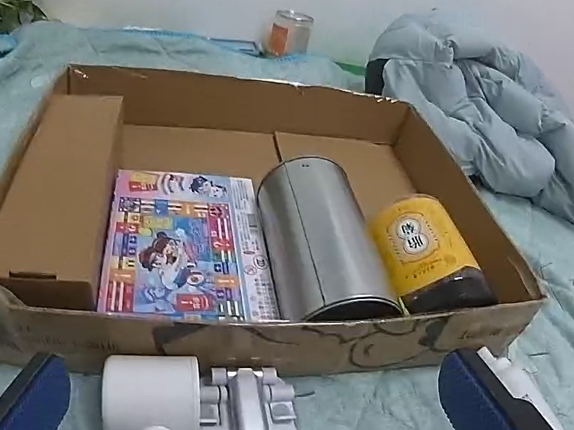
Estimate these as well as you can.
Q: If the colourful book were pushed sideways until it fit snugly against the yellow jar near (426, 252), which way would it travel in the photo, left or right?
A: right
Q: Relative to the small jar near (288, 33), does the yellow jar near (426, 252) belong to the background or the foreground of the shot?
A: the foreground
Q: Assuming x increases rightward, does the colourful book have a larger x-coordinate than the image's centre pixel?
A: no
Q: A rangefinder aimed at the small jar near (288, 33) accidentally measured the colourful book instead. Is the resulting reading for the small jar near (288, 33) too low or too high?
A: too low
